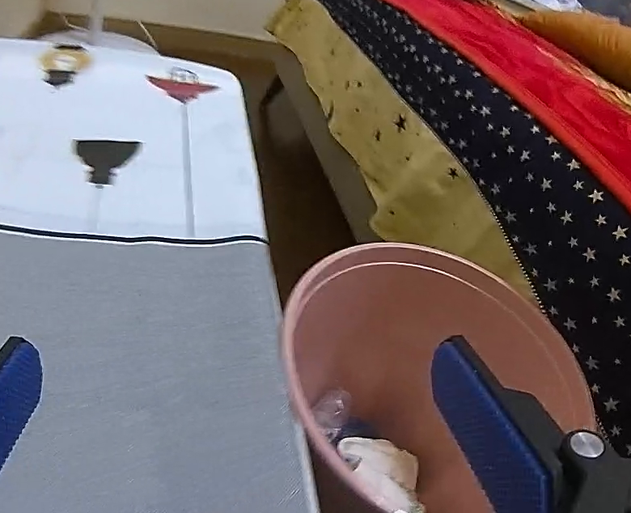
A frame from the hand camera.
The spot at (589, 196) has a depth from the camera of 14.2 inches.
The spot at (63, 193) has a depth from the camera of 12.5 inches.
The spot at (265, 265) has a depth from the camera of 12.6 inches.
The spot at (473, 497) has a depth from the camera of 16.0 inches.
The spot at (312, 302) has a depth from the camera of 14.0 inches.
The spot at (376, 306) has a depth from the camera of 16.4 inches.
